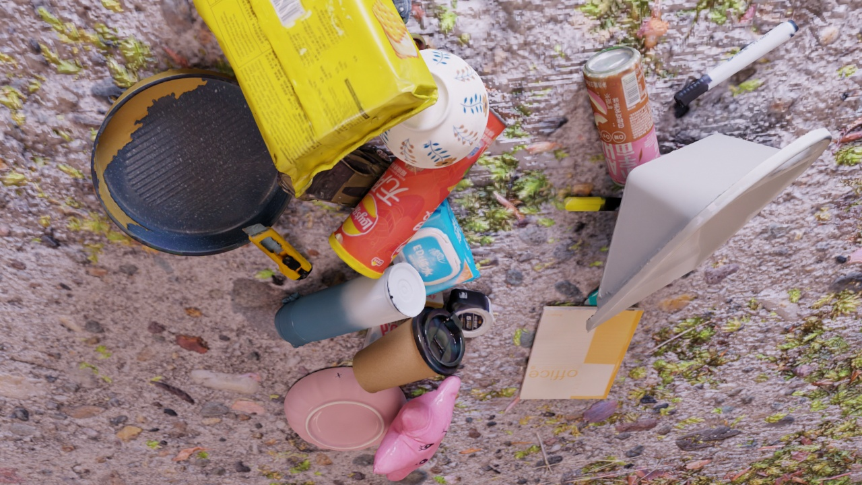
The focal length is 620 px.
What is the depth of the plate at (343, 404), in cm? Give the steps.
Edges: (284, 402), (405, 402)
Actual size across the view ≈ 18.9 cm
Apparent size = 405 - 284 = 121 px
Distance from the camera = focal length * actual size / apparent size = 620 * 18.9 / 121 = 96.8 cm
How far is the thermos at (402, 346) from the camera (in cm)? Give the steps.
Edges: (364, 389), (459, 327)
Actual size across the view ≈ 15.0 cm
Apparent size = sqrt((459 - 364)^2 + (389 - 327)^2) = 113 px
Distance from the camera = focal length * actual size / apparent size = 620 * 15.0 / 113 = 82.3 cm
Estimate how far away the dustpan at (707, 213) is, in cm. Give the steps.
Edges: (586, 329), (823, 127)
Actual size across the view ≈ 33.3 cm
Apparent size = sqrt((823 - 586)^2 + (329 - 127)^2) = 311 px
Distance from the camera = focal length * actual size / apparent size = 620 * 33.3 / 311 = 66.4 cm
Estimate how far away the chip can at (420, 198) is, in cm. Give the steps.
Edges: (490, 110), (355, 270)
Actual size across the view ≈ 22.2 cm
Apparent size = sqrt((490 - 355)^2 + (270 - 110)^2) = 209 px
Distance from the camera = focal length * actual size / apparent size = 620 * 22.2 / 209 = 65.9 cm
